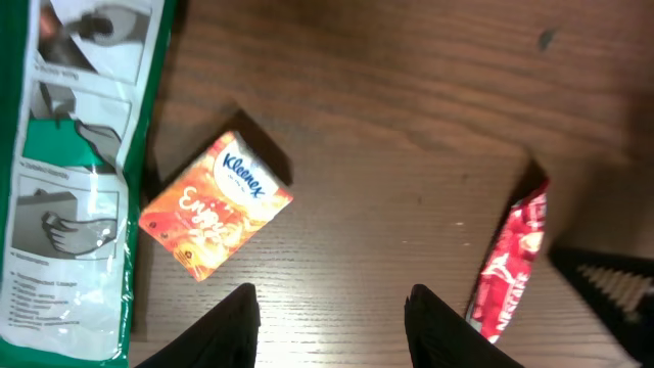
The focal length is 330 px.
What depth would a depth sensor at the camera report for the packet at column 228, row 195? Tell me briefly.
The depth of the packet at column 228, row 195 is 0.180 meters.
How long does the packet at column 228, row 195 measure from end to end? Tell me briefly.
The length of the packet at column 228, row 195 is about 0.071 meters.
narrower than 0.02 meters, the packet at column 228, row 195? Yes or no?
No
